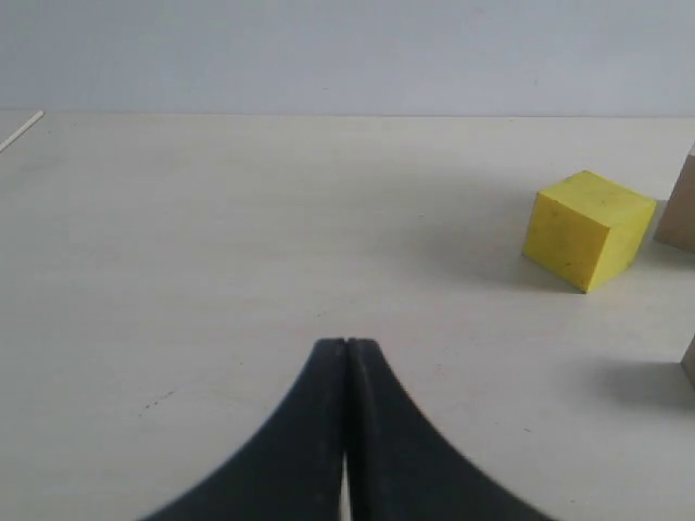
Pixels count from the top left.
### What is the distance between the camera and point (293, 379)? (Unit: mm) Number only.
331

### I need to know which is nearer the camera, point (666, 160) or point (567, 380).
point (567, 380)

### How distant is point (240, 177) from point (293, 379)? (Unit: mm) Number only.
264

### What depth would a depth sensor at the camera report for point (500, 411)? (Unit: mm) Number only.
314

### Can you see whether point (561, 397) or point (240, 177) is farther from the camera?
point (240, 177)

### What's the distance from my viewpoint to point (597, 448)? (Unit: mm) Number only.
295

### How distant is point (500, 411) from point (561, 397)? (Unit: mm) Number only.
40

